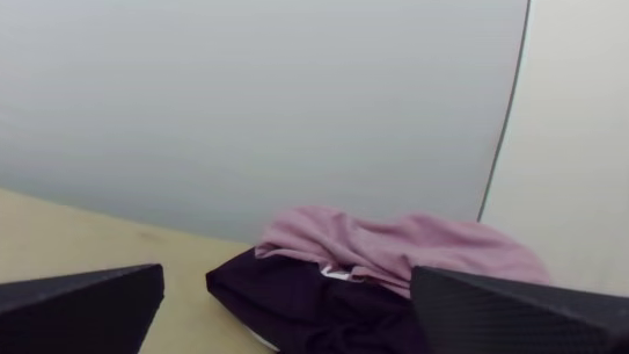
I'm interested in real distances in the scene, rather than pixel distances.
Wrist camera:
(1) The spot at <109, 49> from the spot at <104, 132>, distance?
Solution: Approx. 13 cm.
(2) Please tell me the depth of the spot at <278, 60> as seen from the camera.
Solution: Approx. 59 cm.
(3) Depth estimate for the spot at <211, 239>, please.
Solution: Approx. 54 cm.
